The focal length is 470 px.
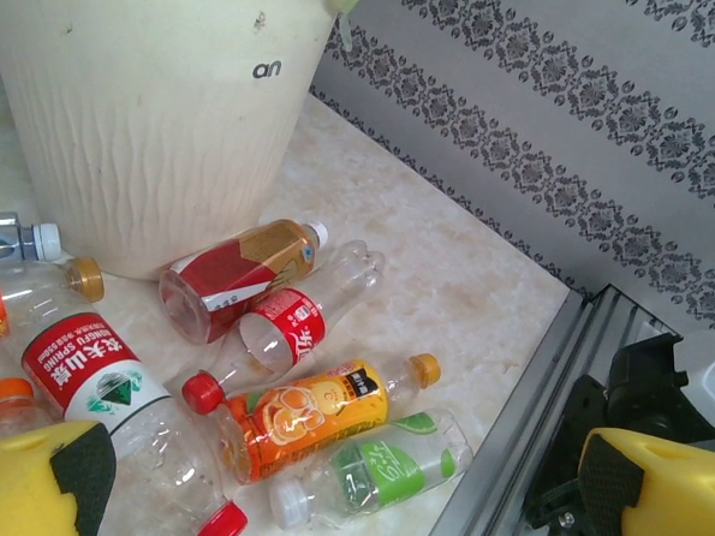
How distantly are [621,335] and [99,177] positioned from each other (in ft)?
2.14

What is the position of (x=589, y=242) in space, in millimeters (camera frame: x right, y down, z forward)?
(344, -38, 710)

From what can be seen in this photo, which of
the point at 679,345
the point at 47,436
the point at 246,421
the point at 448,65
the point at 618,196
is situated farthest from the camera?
the point at 448,65

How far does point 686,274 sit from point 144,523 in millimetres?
705

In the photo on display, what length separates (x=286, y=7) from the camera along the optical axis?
283 millimetres

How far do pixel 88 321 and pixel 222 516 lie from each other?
0.17 meters

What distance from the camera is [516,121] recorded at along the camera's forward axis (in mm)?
699

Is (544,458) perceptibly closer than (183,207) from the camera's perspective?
No

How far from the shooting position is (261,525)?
342 mm

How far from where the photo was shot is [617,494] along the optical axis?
0.08 meters

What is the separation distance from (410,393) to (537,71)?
1.605 ft

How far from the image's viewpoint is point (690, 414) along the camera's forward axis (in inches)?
14.61

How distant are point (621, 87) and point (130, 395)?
648mm

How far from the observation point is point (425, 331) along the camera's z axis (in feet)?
1.73

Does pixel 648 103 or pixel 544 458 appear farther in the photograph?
pixel 648 103

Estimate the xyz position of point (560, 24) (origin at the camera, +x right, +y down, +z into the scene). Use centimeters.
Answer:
(26.0, -31.1, 61.2)

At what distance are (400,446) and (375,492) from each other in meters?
0.04

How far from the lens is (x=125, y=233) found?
1.276 ft

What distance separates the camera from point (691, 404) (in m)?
0.37

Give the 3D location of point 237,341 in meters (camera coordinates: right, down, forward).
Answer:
(-0.100, 0.061, 0.389)

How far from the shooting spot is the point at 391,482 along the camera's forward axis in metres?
0.34

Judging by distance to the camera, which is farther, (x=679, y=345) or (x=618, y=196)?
(x=618, y=196)

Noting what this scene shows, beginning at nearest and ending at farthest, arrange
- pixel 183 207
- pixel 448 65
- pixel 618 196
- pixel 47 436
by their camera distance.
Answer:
1. pixel 47 436
2. pixel 183 207
3. pixel 618 196
4. pixel 448 65
